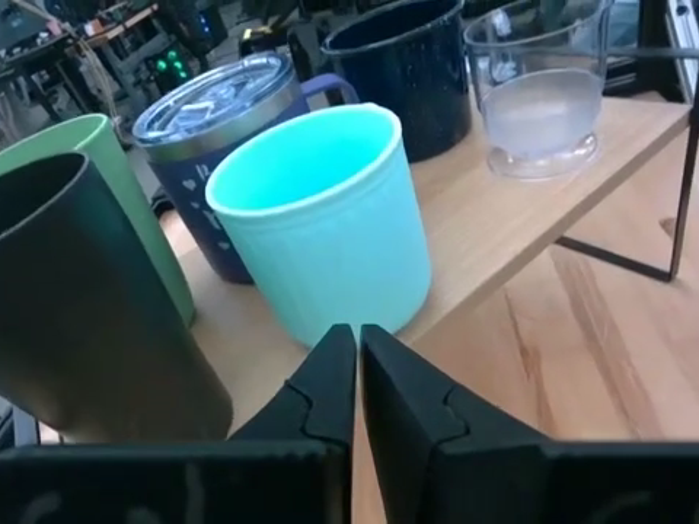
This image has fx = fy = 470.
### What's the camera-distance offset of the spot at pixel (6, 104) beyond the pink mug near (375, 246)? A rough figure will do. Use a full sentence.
The camera can't see the pink mug from here.

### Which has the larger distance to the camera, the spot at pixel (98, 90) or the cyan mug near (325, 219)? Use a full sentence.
Comparing the spot at pixel (98, 90) with the cyan mug near (325, 219), the object at greater depth is the spot at pixel (98, 90).

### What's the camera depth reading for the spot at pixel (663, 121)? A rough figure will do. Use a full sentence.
The estimated depth of the spot at pixel (663, 121) from the camera is 299 millimeters.

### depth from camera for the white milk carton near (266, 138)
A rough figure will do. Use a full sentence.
This image doesn't seem to have a white milk carton in it.

